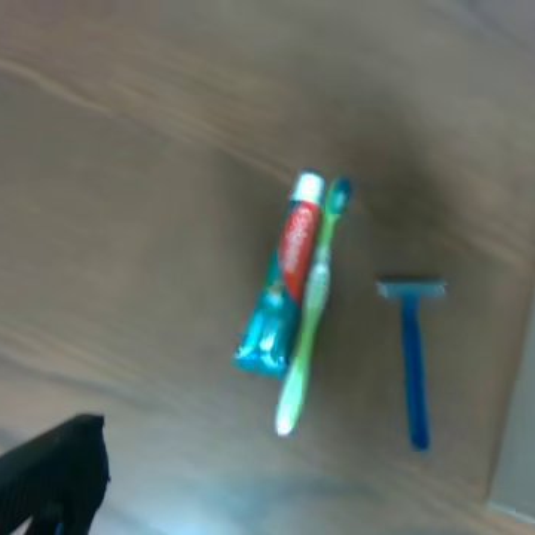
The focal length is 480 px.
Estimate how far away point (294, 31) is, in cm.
41.2
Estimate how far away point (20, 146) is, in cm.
35.7
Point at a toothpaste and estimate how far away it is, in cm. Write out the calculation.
Position in the image: (263, 349)
Opposite edges: (257, 371), (323, 185)
Span in the image = √((323 - 257)² + (371 - 185)²) = 197 px
Real span ≈ 14.3 cm
Depth = focal length × real span / span in the image = 480 × 14.3 / 197 = 34.8 cm
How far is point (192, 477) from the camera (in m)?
0.305
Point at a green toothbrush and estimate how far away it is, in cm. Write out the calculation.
Position in the image: (341, 192)
Opposite edges: (283, 433), (342, 179)
Span in the image = √((342 - 283)² + (433 - 179)²) = 261 px
Real span ≈ 19.0 cm
Depth = focal length × real span / span in the image = 480 × 19.0 / 261 = 34.9 cm
